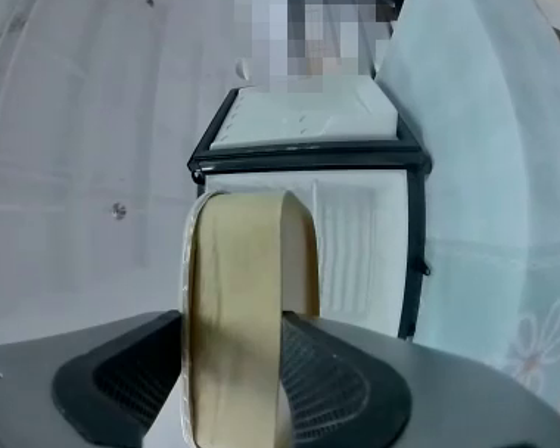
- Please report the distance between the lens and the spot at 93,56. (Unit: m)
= 1.667
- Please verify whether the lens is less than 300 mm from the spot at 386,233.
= nope
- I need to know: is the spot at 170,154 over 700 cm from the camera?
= nope
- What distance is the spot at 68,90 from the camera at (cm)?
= 146.4
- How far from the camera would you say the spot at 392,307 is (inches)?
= 17.3
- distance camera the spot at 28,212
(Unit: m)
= 1.228
